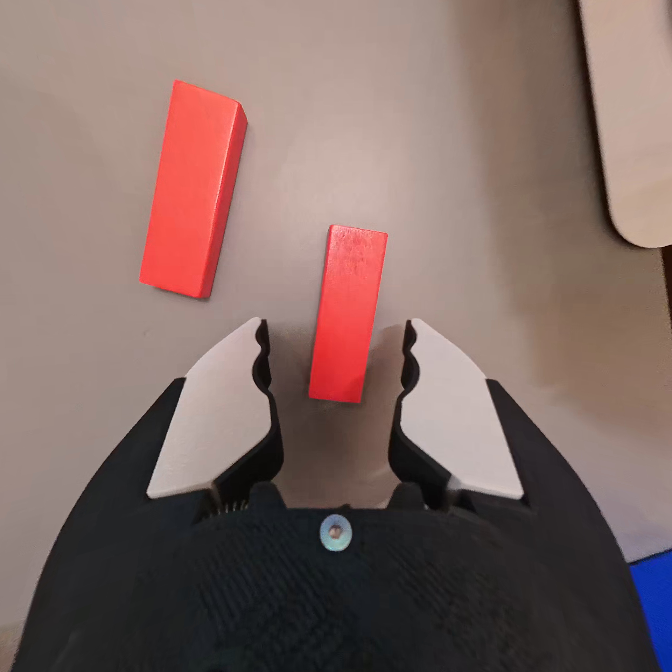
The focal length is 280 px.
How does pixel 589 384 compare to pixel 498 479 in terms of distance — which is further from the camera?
pixel 589 384

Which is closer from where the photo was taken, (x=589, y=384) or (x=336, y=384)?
(x=336, y=384)

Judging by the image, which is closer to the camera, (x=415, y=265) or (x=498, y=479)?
(x=498, y=479)

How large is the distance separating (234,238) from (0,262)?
0.119 meters

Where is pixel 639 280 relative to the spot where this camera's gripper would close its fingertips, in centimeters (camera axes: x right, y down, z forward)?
(17.9, -2.5, 2.2)

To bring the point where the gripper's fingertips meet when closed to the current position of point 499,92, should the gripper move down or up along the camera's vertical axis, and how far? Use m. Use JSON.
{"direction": "up", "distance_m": 0.117}

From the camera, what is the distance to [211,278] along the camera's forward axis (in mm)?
148

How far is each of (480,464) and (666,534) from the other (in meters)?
0.270

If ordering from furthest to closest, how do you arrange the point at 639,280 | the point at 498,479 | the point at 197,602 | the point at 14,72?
the point at 639,280
the point at 14,72
the point at 498,479
the point at 197,602

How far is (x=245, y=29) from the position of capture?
5.24 inches

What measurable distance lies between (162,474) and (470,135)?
193mm

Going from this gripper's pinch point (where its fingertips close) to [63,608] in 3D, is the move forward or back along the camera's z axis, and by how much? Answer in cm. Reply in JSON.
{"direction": "back", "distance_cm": 10.0}

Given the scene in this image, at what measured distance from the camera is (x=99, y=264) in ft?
0.486

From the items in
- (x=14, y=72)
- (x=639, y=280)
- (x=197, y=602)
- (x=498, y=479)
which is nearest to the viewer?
(x=197, y=602)

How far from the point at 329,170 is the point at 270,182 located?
3.2 cm

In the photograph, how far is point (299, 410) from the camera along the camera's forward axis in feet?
0.558

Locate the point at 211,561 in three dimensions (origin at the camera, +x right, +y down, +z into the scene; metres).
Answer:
(-0.020, 0.037, 0.046)

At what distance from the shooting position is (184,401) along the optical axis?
0.266ft

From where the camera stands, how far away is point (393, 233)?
154 mm

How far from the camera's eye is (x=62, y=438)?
16.4 cm

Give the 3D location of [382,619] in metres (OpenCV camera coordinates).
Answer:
(0.007, 0.041, 0.041)

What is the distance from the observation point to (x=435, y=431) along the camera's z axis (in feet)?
0.239

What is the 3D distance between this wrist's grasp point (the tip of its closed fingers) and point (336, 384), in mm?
34

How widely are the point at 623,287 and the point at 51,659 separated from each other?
256 mm

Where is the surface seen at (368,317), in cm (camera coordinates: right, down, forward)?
(1.7, -0.9, 14.7)

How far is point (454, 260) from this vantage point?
15.9cm

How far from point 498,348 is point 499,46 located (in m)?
0.155
